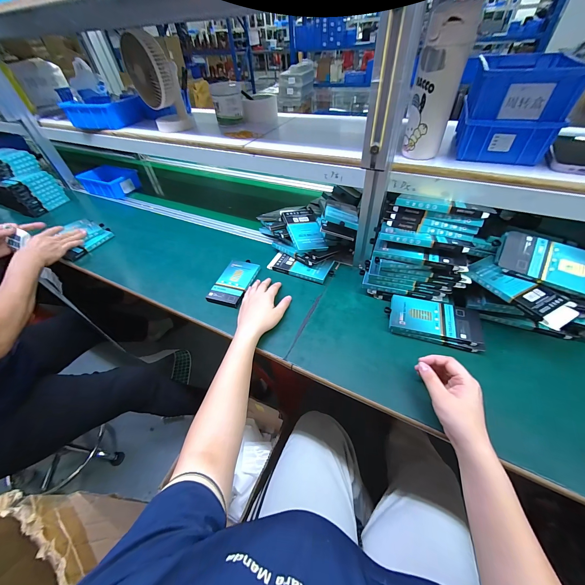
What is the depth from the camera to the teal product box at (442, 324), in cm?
48.6
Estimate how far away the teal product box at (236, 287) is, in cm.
60.0
